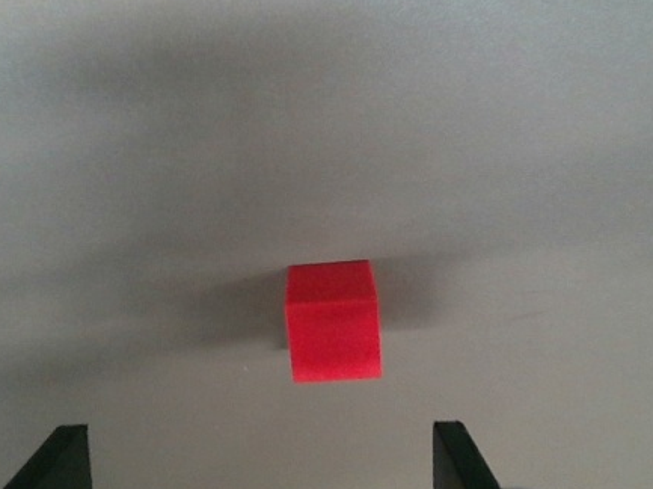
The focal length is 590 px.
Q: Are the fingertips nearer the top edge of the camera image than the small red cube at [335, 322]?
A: no
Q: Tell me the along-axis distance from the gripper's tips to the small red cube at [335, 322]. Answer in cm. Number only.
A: 6.0
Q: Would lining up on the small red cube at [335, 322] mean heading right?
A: yes
